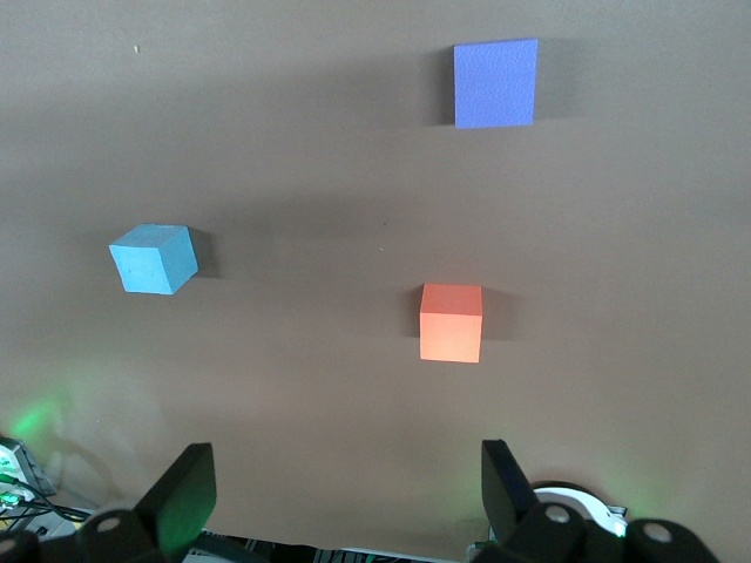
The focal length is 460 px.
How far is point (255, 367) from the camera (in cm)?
63.0
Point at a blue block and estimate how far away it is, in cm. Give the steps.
Pixel: (494, 73)
Edges: (455, 83), (534, 83)
Apparent size = 534 - 455 = 79 px
Physical size ≈ 6.0 cm
Depth = focal length · physical size / apparent size = 460 · 6.0 / 79 = 34.9 cm
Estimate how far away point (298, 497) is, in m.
0.755
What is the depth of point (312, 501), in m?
0.752
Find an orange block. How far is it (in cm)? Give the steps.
Pixel: (452, 307)
Edges: (449, 360), (452, 285)
Apparent size = √((452 - 449)² + (360 - 285)²) = 75 px
Physical size ≈ 8.2 cm
Depth = focal length · physical size / apparent size = 460 · 8.2 / 75 = 50.3 cm
